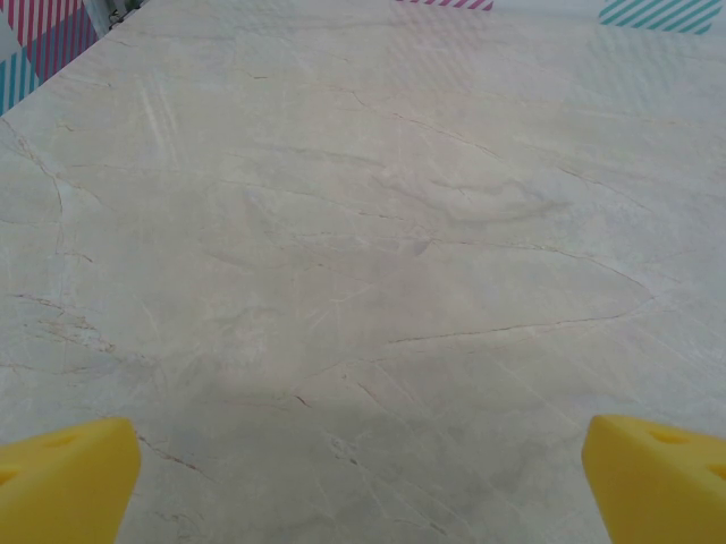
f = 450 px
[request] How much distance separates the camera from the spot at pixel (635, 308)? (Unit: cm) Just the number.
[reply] 18.8
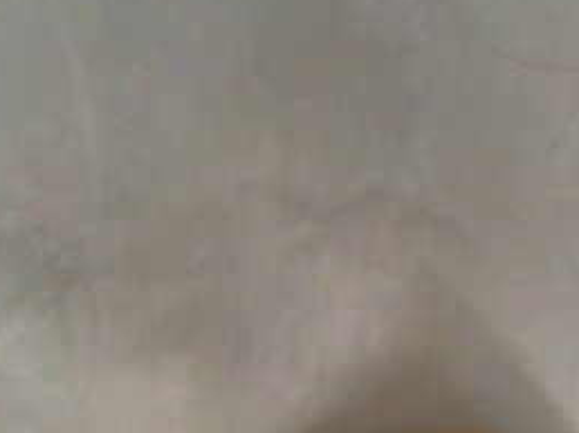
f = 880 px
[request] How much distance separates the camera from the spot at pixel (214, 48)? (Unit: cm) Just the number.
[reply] 10.7
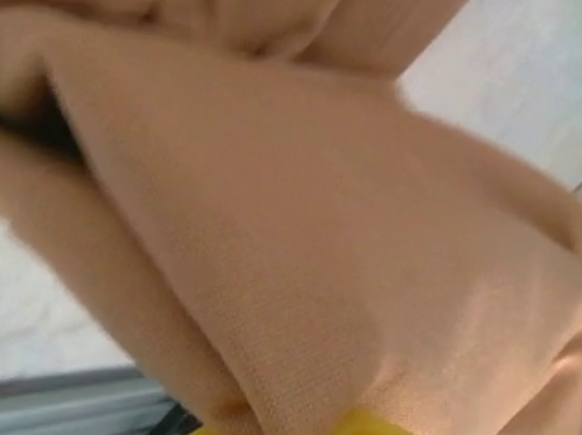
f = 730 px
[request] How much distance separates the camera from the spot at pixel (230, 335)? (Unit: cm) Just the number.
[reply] 8.6
